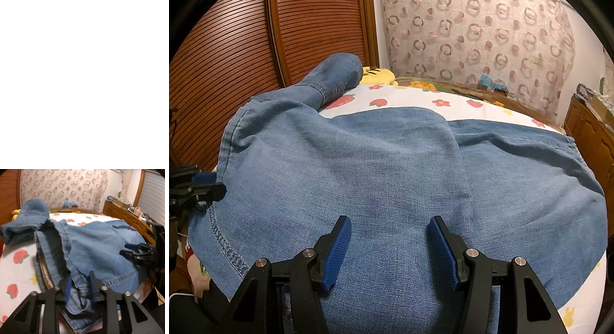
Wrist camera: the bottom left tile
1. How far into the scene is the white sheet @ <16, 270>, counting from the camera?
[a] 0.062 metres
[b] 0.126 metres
[b] 0.126 metres
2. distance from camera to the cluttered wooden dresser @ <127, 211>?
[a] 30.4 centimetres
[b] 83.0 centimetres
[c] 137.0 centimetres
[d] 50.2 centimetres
[c] 137.0 centimetres
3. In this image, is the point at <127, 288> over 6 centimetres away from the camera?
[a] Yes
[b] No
[a] Yes
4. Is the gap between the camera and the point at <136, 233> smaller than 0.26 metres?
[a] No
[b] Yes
[a] No
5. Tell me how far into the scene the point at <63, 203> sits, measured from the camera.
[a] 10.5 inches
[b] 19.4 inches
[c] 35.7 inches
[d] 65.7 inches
[d] 65.7 inches
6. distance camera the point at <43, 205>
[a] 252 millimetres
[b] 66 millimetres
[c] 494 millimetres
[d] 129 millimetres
[a] 252 millimetres
